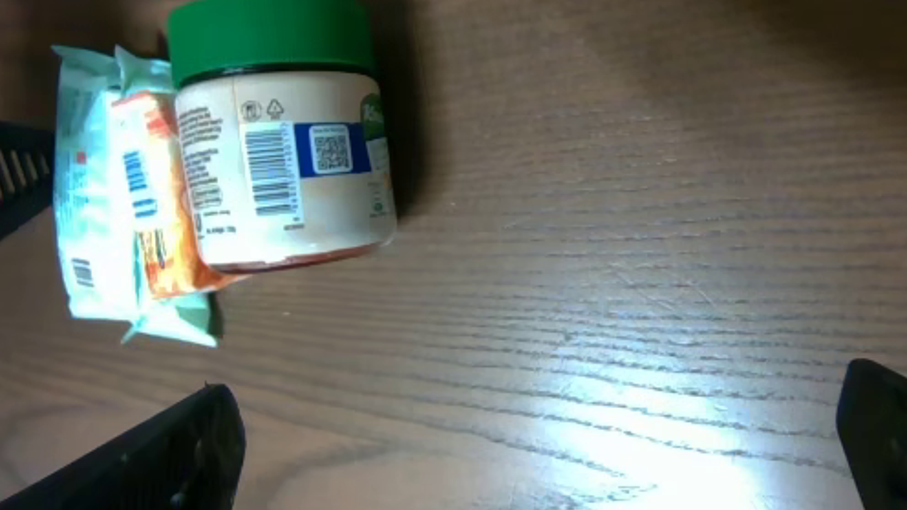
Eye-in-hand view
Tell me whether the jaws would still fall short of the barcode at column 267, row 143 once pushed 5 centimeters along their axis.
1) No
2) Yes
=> 2) Yes
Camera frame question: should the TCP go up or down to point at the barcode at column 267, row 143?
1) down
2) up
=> 2) up
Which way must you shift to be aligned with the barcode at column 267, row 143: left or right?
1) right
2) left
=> 2) left
